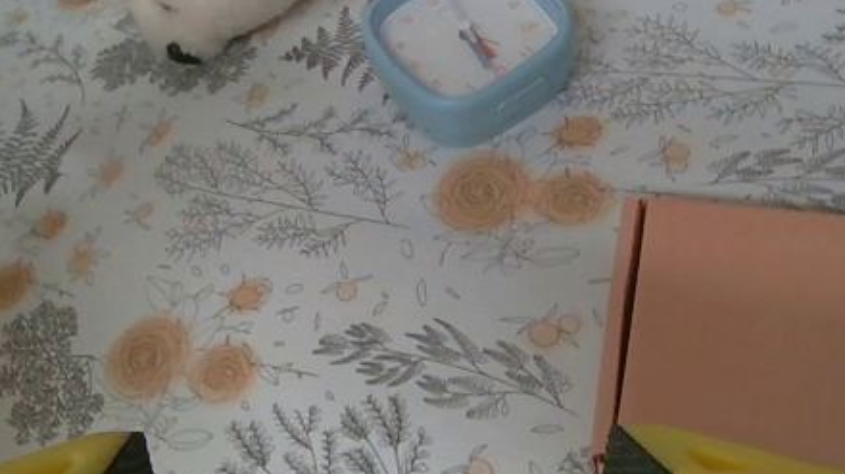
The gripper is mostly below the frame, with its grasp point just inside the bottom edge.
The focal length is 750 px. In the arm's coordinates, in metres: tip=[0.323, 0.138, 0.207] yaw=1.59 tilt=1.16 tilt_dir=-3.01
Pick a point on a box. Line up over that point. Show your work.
Box: pixel (807, 336)
Where the gripper would land: below the image
Error right in the image ≈ 0.103 m
Error up in the image ≈ 0.079 m
Image right, in the arm's axes = (cos(yaw), sin(yaw)) = (cos(1.59), sin(1.59)) = (-0.019, 1.000)
Image up, in the arm's axes = (-sin(yaw), cos(yaw)) = (-1.000, -0.019)
Move = error right * image right + error up * image up = 0.103 * (-0.019, 1.000) + 0.079 * (-1.000, -0.019) = (-0.081, 0.101) m
Target = tip + move = (0.323, 0.138) + (-0.081, 0.101) = (0.242, 0.239) m
Length of the move = sqrt((-0.081)^2 + 0.101^2) = 0.129 m
Lined up already (within 0.02 m)? 0.129 >= 0.02, so no
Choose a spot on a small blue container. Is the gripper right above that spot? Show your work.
Small blue container: pixel (469, 39)
Where the gripper would land: below the image
Error right in the image ≈ 0.012 m
Error up in the image ≈ 0.254 m
Image right, in the arm's axes = (cos(yaw), sin(yaw)) = (cos(1.59), sin(1.59)) = (-0.019, 1.000)
Image up, in the arm's axes = (-sin(yaw), cos(yaw)) = (-1.000, -0.019)
Move = error right * image right + error up * image up = 0.012 * (-0.019, 1.000) + 0.254 * (-1.000, -0.019) = (-0.254, 0.007) m
Target = tip + move = (0.323, 0.138) + (-0.254, 0.007) = (0.069, 0.145) m
Length of the move = sqrt((-0.254)^2 + 0.007^2) = 0.254 m
Lined up (within 0.02 m)? 0.254 >= 0.02, so no
